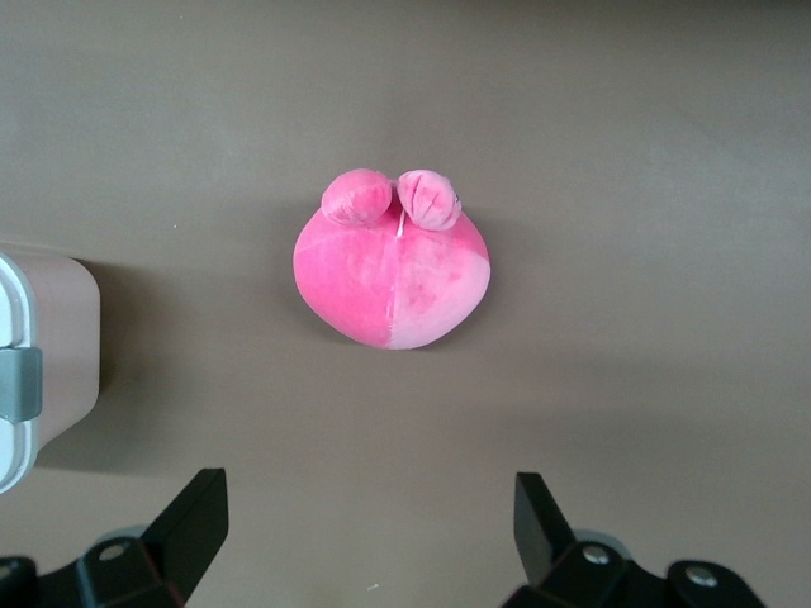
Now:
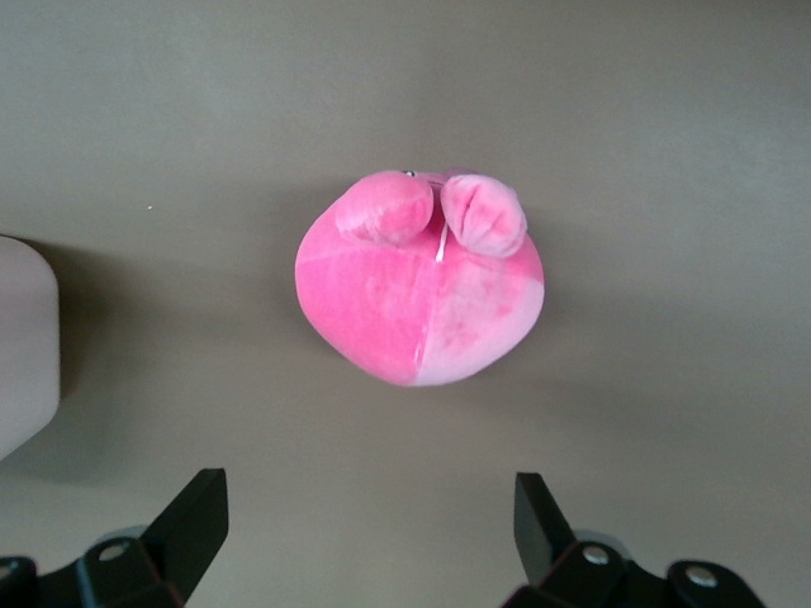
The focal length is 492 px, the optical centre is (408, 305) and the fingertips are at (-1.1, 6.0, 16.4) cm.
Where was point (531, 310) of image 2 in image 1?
[479, 279]
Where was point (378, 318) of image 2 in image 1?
[358, 286]
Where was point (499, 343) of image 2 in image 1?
[455, 306]
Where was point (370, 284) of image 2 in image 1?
[350, 259]
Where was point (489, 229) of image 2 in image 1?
[430, 205]
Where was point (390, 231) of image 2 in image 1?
[360, 209]
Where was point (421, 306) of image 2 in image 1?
[389, 272]
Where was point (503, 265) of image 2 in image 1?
[450, 240]
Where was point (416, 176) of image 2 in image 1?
[377, 172]
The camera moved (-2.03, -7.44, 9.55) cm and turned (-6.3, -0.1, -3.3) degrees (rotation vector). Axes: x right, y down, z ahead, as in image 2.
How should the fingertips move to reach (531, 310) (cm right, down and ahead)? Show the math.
Same point in image 1: (479, 279)
Lens distortion: small
With the camera's turn undone = (479, 279) rotated by (6.3, 0.1, 3.3) degrees = (484, 228)
Parallax in y = 228 − 310 = -82 px
Pixels from centre = 228 − 305 = -77 px
Depth = (focal length × move down − pixels from centre × move ahead) ÷ parallax = (492 × (-7.44) − (-77) × 9.55) ÷ (-82) = (-3660.48 − (-735.35)) ÷ (-82) = -2925.13 ÷ (-82) = 35.7 cm
Right of the camera = (x − centre x) × depth ÷ focal length = (531 − 408) × 35.7 ÷ 492 = 8.9 cm
Down from the camera = (y − centre y) × depth ÷ focal length = (310 − 305) × 35.7 ÷ 492 = 0.4 cm
From the fingertips = (right, down, depth) − fingertips = (8.9, 0.4, 35.7) − (-1.1, 6.0, 16.4) = (10.0, -5.6, 19.3) cm
Between the fingers? no
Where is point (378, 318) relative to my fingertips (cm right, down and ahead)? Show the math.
Same point in image 1: (358, 286)
Lens distortion: small
With the camera's turn undone = (358, 286) rotated by (6.3, 0.1, 3.3) degrees = (361, 229)
Parallax in y = 229 − 318 = -89 px
Pixels from centre = 229 − 305 = -76 px
Depth = (focal length × move down − pixels from centre × move ahead) ÷ parallax = (492 × (-7.44) − (-76) × 9.55) ÷ (-89) = (-3660.48 − (-725.8)) ÷ (-89) = -2934.68 ÷ (-89) = 33.0 cm
Right of the camera = (x − centre x) × depth ÷ focal length = (378 − 408) × 33.0 ÷ 492 = -2.0 cm
Down from the camera = (y − centre y) × depth ÷ focal length = (318 − 305) × 33.0 ÷ 492 = 0.9 cm
From the fingertips = (right, down, depth) − fingertips = (-2.0, 0.9, 33.0) − (-1.1, 6.0, 16.4) = (-0.9, -5.1, 16.6) cm
Between the fingers? no
